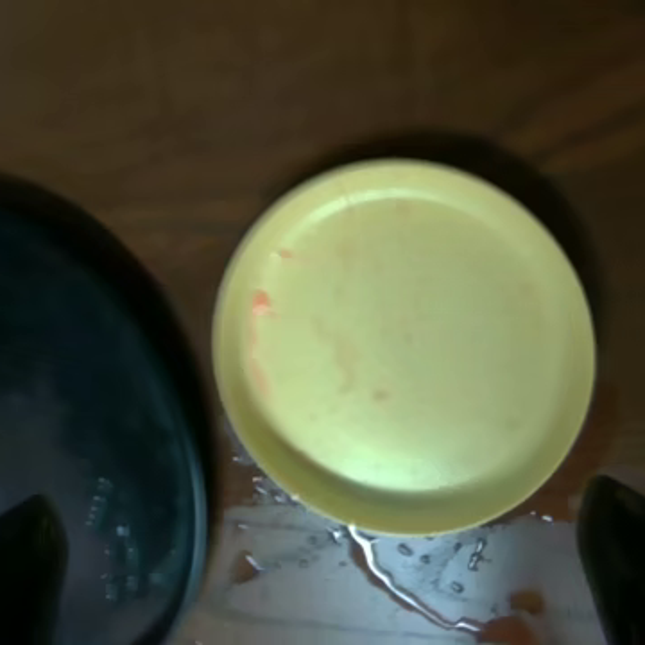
Query: With 30 cm more along my pointing direction, would I still be short of the yellow plate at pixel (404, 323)? Reply YES or NO.
Result: NO
Query: What lateral correction lines the TCP up with the yellow plate, in centimeters? Round it.
Result: Close to 5 cm to the right.
